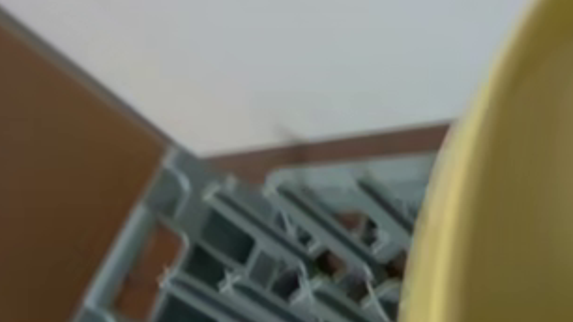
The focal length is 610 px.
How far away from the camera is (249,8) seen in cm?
38.1

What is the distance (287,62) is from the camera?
1.346ft

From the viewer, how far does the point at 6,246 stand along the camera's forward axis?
486 mm

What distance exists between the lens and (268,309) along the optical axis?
292mm

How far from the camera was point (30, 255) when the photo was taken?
0.497 m

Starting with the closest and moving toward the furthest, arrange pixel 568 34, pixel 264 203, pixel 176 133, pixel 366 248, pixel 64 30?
pixel 568 34, pixel 366 248, pixel 264 203, pixel 64 30, pixel 176 133

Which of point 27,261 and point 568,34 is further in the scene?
point 27,261

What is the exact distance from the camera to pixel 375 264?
0.327 meters

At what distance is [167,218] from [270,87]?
0.407 ft

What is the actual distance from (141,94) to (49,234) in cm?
13.5

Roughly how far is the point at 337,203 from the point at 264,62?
119 millimetres

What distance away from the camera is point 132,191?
556 millimetres

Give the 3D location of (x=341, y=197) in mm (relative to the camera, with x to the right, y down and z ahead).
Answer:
(33, 21, 352)

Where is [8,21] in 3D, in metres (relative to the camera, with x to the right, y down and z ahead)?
(-0.207, -0.104, 0.501)

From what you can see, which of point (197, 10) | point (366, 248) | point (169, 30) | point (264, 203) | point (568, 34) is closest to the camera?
point (568, 34)

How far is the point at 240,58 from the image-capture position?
1.408 ft

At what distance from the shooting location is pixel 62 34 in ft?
1.644

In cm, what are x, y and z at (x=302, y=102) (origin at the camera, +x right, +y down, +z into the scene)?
(1.3, -4.2, 44.2)

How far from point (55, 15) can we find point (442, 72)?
0.960 ft

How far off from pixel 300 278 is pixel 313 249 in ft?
0.060

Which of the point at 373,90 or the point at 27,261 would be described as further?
the point at 27,261

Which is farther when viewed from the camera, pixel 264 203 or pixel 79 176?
pixel 79 176

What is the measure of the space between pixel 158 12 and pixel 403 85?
0.554ft
